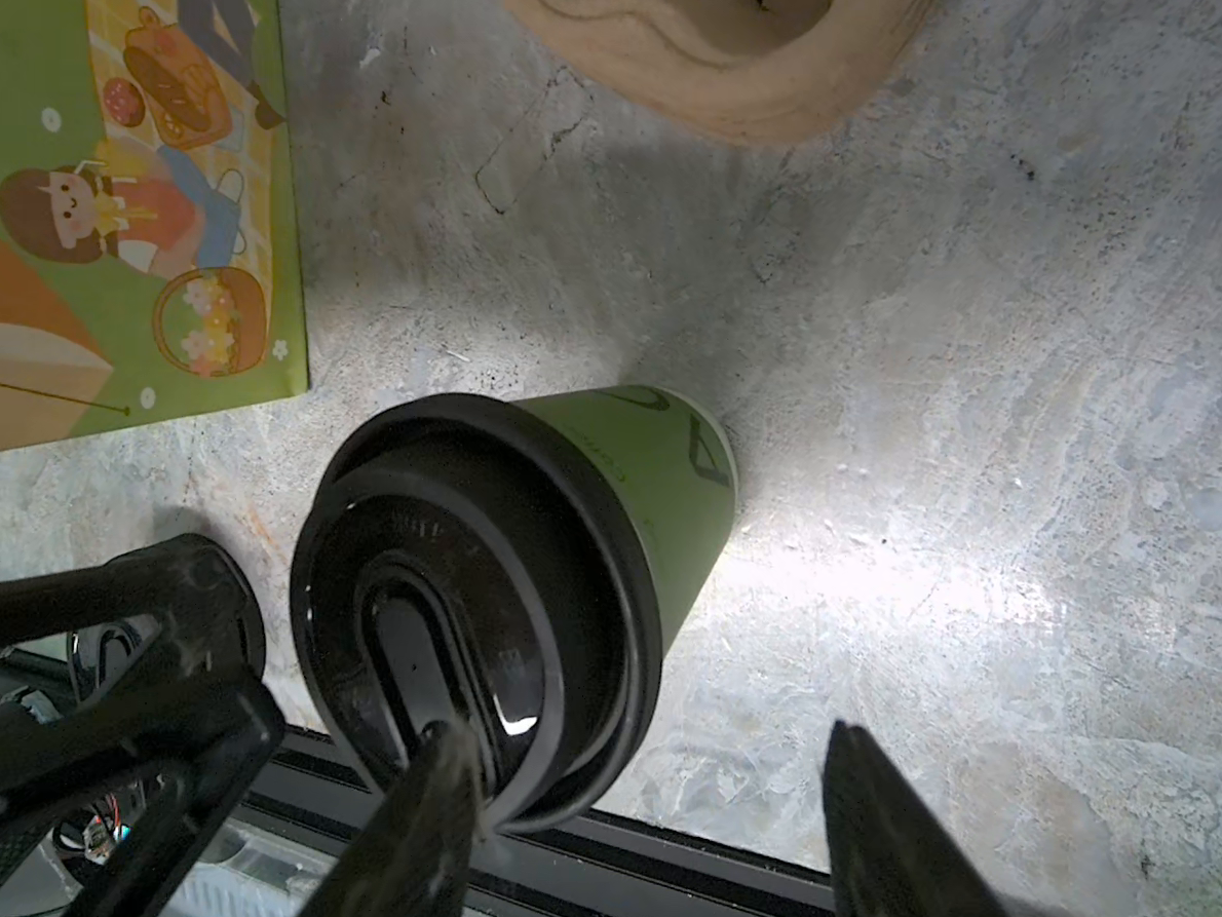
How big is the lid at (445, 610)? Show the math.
Actual size ~ 7.0 cm
Edges: (345, 471), (565, 774)
Size in the image = sqrt((565 - 345)**2 + (774 - 471)**2) = 374 px
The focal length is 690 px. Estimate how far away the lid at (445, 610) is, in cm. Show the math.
Depth = focal length * actual size / size in the image = 690 * 7.0 / 374 = 12.9 cm
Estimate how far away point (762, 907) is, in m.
0.25
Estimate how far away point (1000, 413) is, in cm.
20.2
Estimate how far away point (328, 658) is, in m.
0.15
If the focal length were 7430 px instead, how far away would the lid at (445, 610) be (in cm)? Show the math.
Depth = focal length * actual size / size in the image = 7430 * 7.0 / 374 = 139.1 cm
